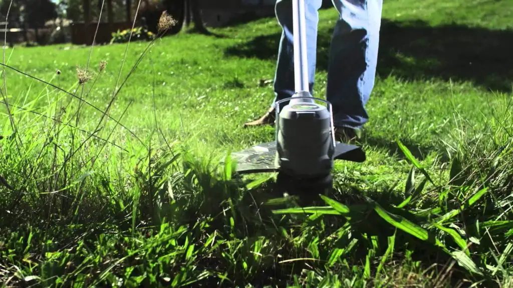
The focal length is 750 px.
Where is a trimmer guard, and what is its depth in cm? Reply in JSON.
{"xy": [268, 155], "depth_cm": 159.9}
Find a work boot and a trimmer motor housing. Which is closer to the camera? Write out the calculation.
Work boot: at (264, 119), depth ≈ 246.3 cm
Trimmer motor housing: at (304, 137), depth ≈ 140.3 cm
Depths: 140.3 < 246.3
Answer: trimmer motor housing
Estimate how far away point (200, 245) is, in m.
1.41
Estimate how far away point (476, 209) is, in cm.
145.4
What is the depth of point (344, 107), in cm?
219.3
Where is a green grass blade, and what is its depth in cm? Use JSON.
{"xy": [307, 210], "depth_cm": 139.0}
